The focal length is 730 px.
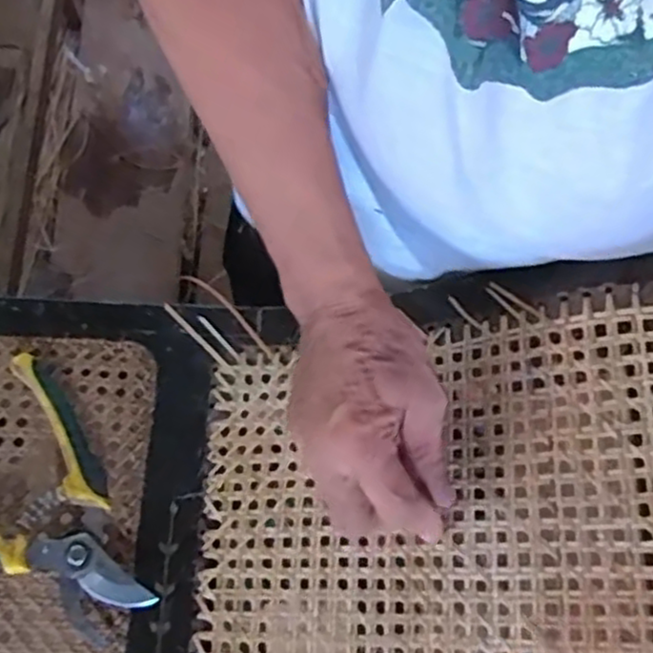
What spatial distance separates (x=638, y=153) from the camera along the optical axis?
291 mm

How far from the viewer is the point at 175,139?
4.700 feet

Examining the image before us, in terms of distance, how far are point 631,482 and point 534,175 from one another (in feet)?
0.577

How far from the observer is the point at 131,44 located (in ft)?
4.902

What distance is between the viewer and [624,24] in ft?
0.829

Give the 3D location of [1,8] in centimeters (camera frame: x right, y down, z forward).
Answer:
(-70.2, -68.3, 161.6)

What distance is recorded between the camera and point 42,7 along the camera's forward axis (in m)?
1.315

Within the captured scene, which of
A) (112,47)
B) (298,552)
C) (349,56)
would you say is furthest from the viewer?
(112,47)

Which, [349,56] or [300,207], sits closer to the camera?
[349,56]

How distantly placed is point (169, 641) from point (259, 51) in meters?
0.351

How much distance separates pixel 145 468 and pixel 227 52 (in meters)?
0.268

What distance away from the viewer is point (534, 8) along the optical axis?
0.824ft

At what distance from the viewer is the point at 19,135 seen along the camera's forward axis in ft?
4.458

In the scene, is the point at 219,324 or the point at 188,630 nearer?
the point at 188,630

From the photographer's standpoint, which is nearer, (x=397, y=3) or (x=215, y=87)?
(x=397, y=3)

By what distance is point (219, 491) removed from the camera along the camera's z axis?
18.85 inches

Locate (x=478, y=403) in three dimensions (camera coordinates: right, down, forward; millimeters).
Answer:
(92, 47, 438)

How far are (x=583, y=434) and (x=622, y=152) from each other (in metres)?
0.170

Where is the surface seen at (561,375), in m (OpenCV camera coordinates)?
(0.135, 0.028, 0.417)

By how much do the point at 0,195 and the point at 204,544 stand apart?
1.051 m

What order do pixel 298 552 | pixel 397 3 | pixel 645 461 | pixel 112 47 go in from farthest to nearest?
pixel 112 47 > pixel 298 552 > pixel 645 461 > pixel 397 3

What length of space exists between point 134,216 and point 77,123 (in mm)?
237

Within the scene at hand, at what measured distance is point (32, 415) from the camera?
1.612 ft
